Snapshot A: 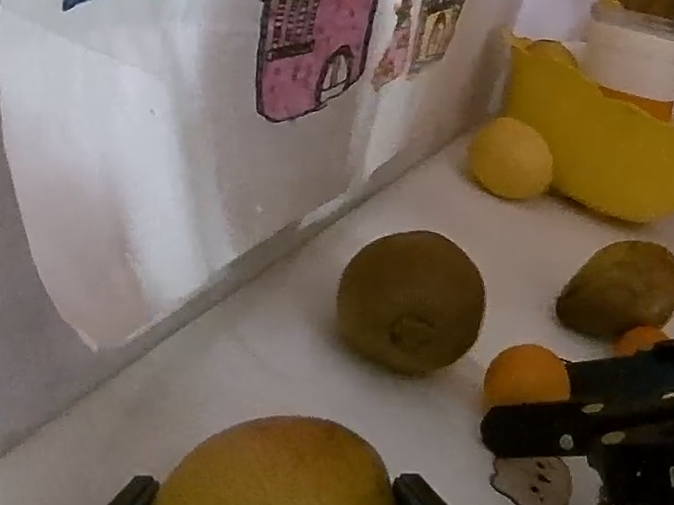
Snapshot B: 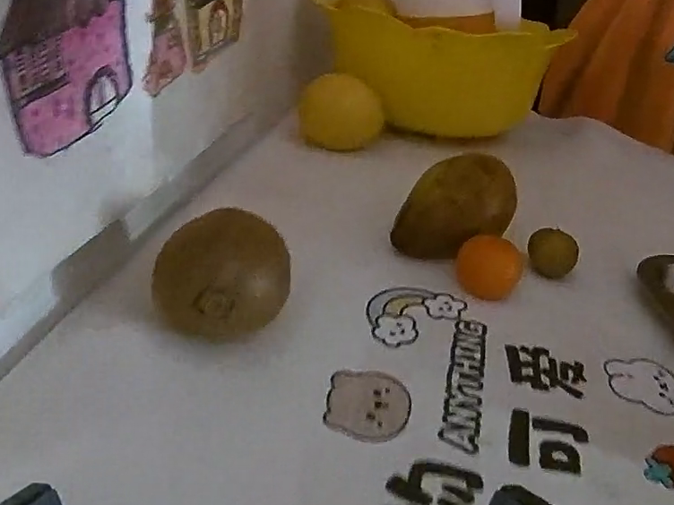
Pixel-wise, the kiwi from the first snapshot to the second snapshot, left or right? left
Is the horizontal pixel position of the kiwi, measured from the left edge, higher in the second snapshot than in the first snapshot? no
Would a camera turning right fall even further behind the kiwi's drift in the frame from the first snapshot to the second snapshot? yes
